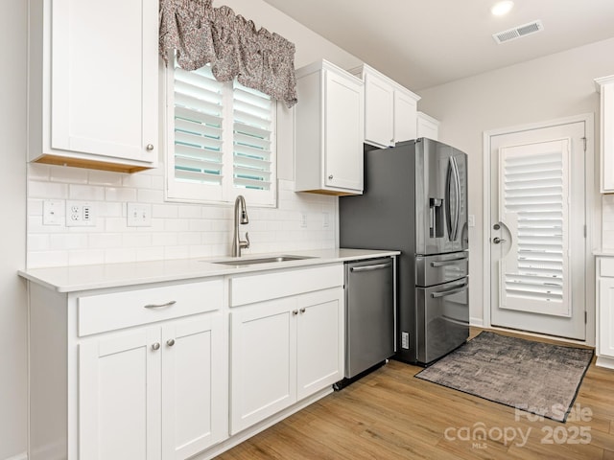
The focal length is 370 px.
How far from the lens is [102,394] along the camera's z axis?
1332mm

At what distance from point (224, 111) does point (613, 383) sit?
10.8 ft

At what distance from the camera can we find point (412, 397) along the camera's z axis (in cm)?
239

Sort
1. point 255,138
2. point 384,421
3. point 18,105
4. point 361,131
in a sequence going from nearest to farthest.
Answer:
1. point 18,105
2. point 384,421
3. point 255,138
4. point 361,131

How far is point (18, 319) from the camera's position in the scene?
1683 mm

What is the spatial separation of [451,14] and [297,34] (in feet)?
4.15

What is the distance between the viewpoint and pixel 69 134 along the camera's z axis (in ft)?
5.08

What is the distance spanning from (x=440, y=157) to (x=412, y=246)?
80 centimetres

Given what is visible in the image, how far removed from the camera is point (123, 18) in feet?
5.55

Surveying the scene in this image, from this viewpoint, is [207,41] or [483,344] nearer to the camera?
[207,41]

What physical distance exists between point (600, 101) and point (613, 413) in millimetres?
2682

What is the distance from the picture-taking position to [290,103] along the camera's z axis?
9.43 ft

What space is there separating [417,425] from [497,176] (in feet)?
9.84

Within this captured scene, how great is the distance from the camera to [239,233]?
2494 mm

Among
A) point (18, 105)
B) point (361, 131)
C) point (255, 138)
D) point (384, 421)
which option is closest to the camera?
point (18, 105)

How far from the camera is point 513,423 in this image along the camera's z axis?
2.07 metres

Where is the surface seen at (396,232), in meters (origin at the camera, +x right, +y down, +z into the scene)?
(0.74, 0.02, 3.03)

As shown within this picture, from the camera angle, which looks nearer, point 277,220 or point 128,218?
point 128,218

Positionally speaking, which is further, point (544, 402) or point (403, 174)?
point (403, 174)

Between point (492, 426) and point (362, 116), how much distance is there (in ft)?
7.97

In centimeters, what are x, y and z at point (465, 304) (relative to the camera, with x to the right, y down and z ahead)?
(149, 70, 347)

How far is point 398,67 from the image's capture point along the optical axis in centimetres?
403

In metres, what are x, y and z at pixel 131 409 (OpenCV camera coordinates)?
(-0.67, 0.69, 1.41)
